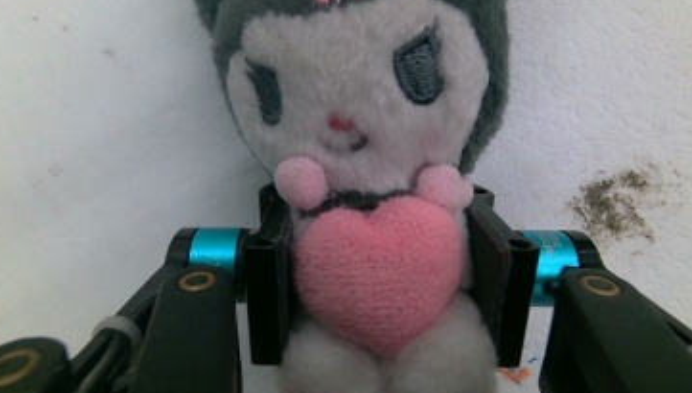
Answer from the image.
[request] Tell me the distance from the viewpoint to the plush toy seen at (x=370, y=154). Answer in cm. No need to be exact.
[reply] It's about 6 cm away.
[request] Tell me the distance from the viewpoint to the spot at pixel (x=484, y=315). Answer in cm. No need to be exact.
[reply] It's about 7 cm away.
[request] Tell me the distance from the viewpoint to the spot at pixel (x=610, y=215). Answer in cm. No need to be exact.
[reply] It's about 12 cm away.
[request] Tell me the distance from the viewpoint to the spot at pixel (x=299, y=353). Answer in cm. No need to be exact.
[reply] It's about 7 cm away.
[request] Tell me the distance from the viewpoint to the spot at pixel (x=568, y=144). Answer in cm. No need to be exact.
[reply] It's about 12 cm away.
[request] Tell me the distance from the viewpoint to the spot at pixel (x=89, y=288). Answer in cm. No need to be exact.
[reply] It's about 12 cm away.
